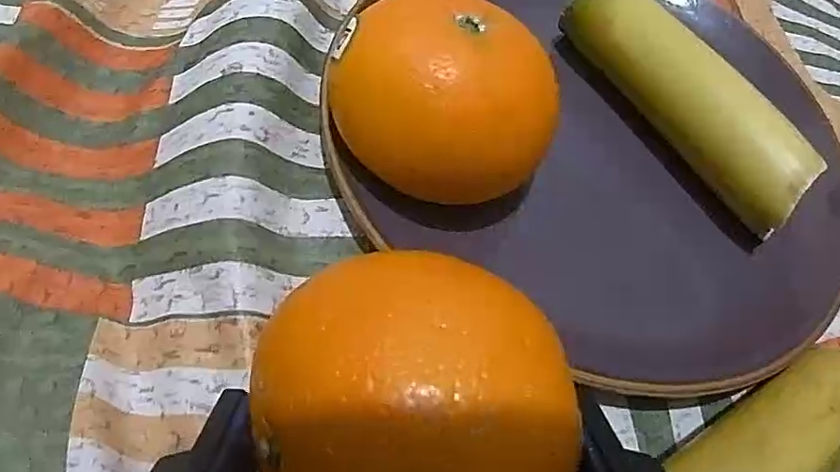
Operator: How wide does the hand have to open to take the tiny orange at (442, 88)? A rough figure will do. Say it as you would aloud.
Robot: six centimetres
